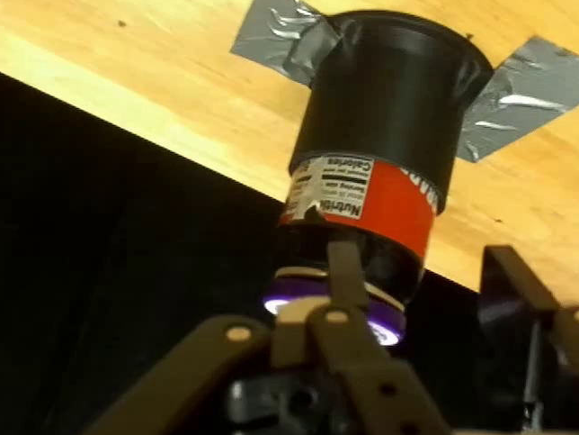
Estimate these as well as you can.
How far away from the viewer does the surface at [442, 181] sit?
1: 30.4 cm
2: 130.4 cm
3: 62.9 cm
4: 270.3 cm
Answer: 1: 30.4 cm
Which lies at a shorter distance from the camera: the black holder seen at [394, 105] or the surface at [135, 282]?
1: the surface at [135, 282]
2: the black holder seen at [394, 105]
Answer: 2: the black holder seen at [394, 105]
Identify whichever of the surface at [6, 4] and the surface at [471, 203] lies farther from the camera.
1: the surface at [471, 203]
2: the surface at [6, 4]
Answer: 1: the surface at [471, 203]
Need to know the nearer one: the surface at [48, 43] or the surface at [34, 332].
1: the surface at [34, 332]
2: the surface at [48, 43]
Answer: 2: the surface at [48, 43]
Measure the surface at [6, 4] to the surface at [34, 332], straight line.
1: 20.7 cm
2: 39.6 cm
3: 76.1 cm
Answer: 2: 39.6 cm
